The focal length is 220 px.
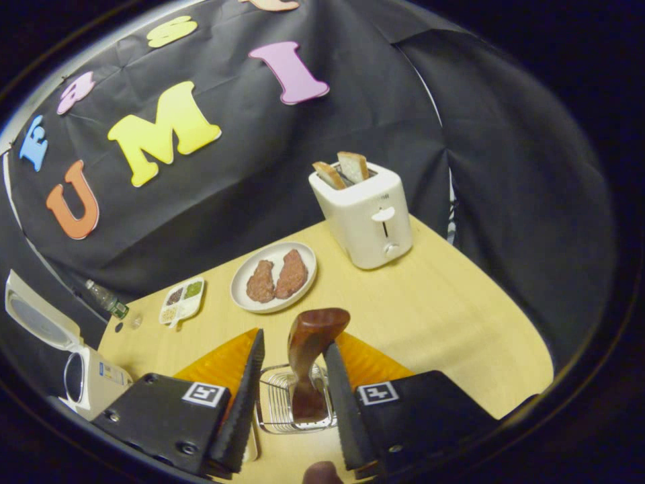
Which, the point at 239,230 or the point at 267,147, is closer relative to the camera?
the point at 267,147

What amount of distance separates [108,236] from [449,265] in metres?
1.007

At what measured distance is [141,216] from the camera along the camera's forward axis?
530mm

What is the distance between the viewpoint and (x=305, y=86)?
19.66 inches

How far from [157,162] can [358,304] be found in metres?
0.711

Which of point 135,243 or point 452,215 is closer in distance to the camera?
point 135,243

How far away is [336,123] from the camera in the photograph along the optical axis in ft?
1.917

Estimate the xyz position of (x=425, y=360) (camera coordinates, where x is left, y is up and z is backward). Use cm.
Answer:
(-13.9, -16.6, -21.2)

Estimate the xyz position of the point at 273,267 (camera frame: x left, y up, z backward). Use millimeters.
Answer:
(109, -66, -475)

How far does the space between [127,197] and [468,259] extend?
0.936 meters

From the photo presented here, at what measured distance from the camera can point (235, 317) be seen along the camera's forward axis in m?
0.386

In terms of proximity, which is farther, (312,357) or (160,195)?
(160,195)

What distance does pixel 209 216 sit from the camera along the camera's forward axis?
614 mm

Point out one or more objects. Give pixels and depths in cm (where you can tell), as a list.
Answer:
- wooden spoon (310, 353): 11.4 cm
- chopstick holder (280, 410)
- worktop (435, 316): 26.0 cm

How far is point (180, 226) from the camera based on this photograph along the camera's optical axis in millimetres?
594

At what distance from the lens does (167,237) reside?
0.592 metres

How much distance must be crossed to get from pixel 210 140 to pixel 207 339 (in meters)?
0.609

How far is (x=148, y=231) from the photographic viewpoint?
558 mm
